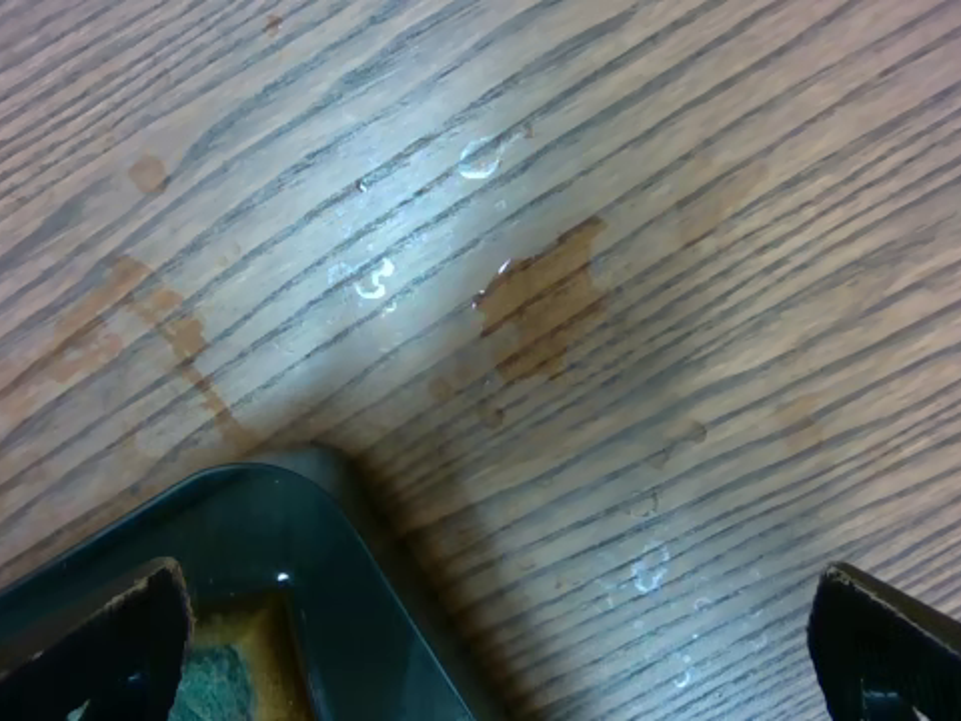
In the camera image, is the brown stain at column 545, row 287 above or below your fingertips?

Above

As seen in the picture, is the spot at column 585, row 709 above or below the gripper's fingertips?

Below

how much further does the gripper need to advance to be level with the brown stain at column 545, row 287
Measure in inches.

3.6 inches

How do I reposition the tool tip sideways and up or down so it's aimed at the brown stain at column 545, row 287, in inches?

Right: 0.5 inches, then up: 0.7 inches

